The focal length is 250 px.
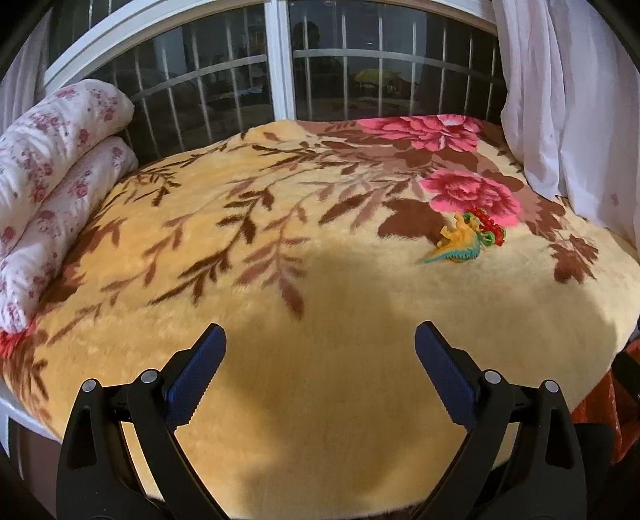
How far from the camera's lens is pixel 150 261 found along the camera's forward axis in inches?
10.07

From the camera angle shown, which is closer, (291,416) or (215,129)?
(291,416)

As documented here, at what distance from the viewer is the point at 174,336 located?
17.2 centimetres

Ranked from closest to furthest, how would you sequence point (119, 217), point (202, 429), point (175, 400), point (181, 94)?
1. point (175, 400)
2. point (202, 429)
3. point (119, 217)
4. point (181, 94)

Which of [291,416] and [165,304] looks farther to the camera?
[165,304]

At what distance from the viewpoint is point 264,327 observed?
0.182m

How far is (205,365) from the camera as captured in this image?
3.46 inches

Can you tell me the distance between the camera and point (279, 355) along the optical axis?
0.161m

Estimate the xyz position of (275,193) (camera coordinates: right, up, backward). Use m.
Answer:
(-0.068, 0.095, -0.340)

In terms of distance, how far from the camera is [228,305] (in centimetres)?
20.3

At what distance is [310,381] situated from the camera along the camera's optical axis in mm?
144

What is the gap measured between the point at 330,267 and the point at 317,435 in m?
0.161

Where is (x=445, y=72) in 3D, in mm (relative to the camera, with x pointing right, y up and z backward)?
(401, 610, -549)

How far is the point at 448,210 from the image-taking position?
31.3cm

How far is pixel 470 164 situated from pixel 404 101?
14.45 inches

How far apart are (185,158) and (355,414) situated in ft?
2.006

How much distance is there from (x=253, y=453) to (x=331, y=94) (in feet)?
2.614
